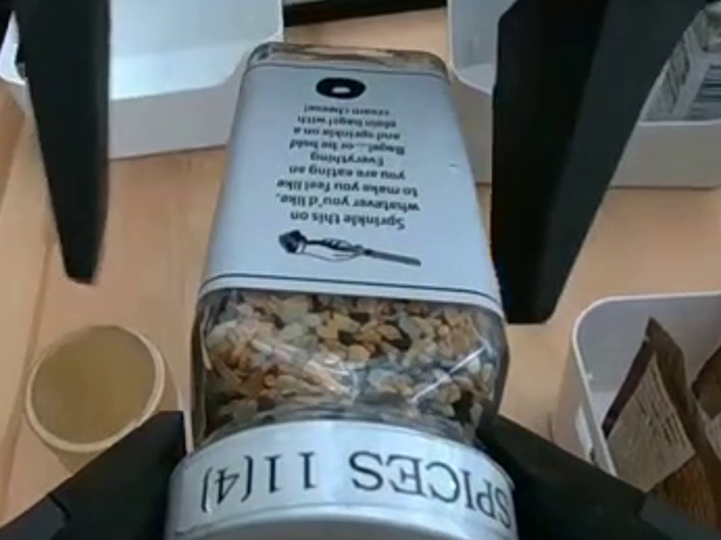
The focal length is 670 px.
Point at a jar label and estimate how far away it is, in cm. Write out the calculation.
Location: (349, 211)
Edge pixels: (228, 173), (476, 189)
Apparent size = sqrt((476 - 228)**2 + (189 - 173)**2) = 249 px
Real size ~ 3.8 cm
Depth = focal length * real size / apparent size = 670 * 3.8 / 249 = 10.2 cm
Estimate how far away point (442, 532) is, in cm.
6.7
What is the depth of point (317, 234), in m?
0.094
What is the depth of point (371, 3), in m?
0.558
